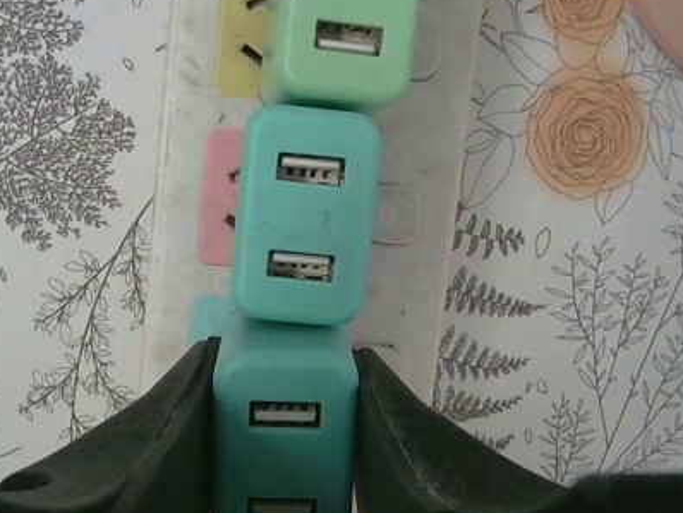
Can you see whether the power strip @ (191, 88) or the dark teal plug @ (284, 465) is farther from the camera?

power strip

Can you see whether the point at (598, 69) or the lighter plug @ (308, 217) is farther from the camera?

point at (598, 69)

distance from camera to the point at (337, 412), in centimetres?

12

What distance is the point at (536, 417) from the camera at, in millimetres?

223

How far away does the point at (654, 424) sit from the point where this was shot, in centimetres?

23

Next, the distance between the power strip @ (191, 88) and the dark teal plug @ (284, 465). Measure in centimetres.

9

